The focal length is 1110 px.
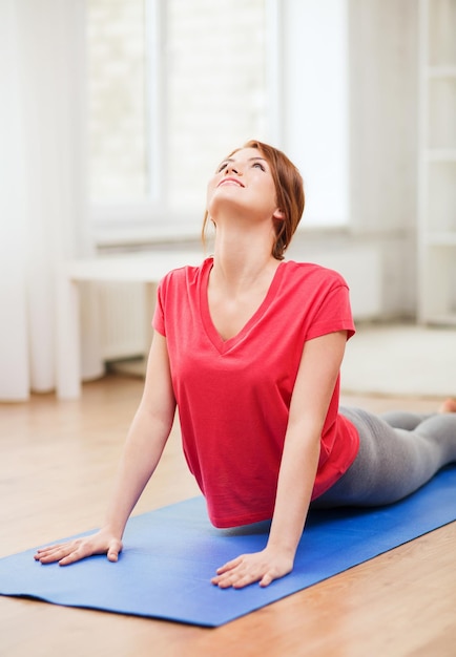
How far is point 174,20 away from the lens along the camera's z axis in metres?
5.53

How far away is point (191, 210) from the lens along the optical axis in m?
5.61

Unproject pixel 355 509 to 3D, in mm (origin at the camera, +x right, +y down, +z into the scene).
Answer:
(287, 407, 2486)

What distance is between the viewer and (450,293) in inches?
261

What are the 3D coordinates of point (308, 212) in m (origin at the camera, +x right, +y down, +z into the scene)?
(0.47, -0.68, 6.45)

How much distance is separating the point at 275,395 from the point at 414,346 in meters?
3.41

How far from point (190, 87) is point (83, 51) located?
4.20 feet

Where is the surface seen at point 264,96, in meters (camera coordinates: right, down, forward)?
(0.20, -1.30, 6.18)

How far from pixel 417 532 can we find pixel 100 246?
2.76m

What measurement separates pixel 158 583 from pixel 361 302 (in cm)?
443

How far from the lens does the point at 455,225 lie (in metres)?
6.57

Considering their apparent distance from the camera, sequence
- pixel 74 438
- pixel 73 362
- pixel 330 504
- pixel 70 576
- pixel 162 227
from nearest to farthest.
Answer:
1. pixel 70 576
2. pixel 330 504
3. pixel 74 438
4. pixel 73 362
5. pixel 162 227

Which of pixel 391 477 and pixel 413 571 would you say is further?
pixel 391 477

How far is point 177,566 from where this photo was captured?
205cm

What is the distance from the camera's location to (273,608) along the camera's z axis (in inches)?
72.3

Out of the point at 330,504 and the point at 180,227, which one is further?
the point at 180,227

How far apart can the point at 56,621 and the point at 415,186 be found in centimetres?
531

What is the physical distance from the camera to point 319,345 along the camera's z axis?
2068 mm

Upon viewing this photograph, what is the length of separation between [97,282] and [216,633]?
306cm

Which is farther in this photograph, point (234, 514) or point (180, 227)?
point (180, 227)

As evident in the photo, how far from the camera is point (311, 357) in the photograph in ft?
6.77

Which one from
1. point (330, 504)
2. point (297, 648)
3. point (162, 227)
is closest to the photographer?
point (297, 648)

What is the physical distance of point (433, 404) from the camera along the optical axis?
3.97m
